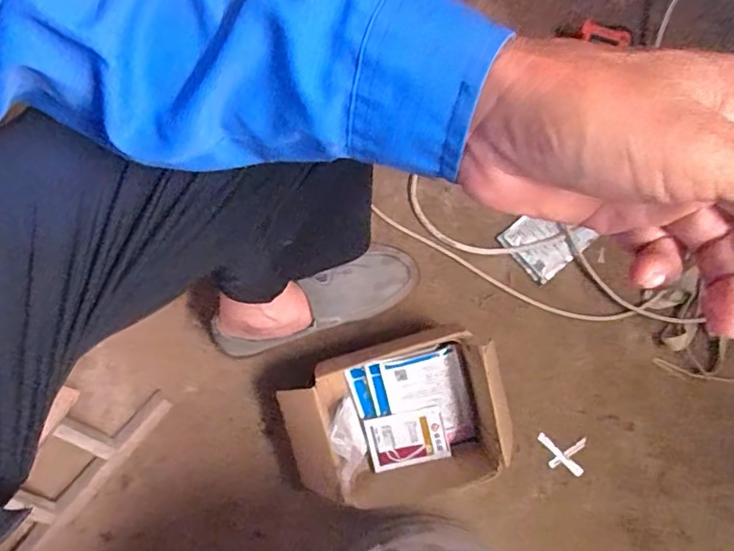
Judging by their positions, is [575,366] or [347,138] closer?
[347,138]

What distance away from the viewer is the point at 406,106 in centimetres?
19.8

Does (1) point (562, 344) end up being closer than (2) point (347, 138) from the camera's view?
No

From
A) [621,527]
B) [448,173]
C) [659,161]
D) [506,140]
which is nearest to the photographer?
[659,161]

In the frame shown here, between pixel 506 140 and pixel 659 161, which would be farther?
pixel 506 140

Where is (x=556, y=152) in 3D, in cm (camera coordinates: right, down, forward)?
(5.9, -3.9, 17.3)

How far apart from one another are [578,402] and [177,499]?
0.536m

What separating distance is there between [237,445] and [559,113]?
2.186 feet

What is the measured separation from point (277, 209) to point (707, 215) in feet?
0.894

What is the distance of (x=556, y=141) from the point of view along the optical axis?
0.561ft

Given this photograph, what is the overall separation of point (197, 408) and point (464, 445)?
1.173 ft

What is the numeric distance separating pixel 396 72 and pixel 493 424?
1.637ft

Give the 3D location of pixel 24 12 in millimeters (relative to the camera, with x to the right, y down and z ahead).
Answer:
(-134, -103, 216)

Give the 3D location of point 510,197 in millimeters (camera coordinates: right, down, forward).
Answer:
(55, -30, 211)

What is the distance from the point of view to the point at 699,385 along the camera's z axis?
704 mm

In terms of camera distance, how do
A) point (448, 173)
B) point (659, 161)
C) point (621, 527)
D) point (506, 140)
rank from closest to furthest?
point (659, 161) → point (506, 140) → point (448, 173) → point (621, 527)

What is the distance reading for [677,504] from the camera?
679 millimetres

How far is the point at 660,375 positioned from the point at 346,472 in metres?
0.420

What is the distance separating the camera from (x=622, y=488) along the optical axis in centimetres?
69.0

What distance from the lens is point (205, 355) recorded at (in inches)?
29.35

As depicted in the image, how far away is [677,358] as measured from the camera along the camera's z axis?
0.706 metres

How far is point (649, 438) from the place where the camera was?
0.701 m

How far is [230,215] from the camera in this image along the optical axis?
0.372 meters
